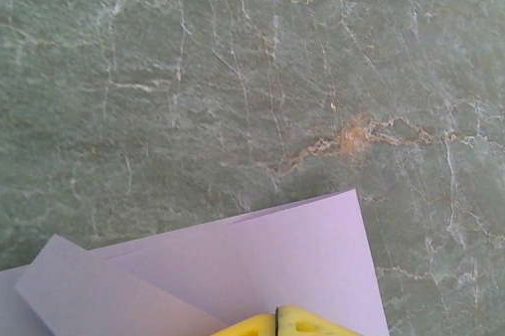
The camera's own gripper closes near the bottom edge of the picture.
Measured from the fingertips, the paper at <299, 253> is 2.0 cm away.
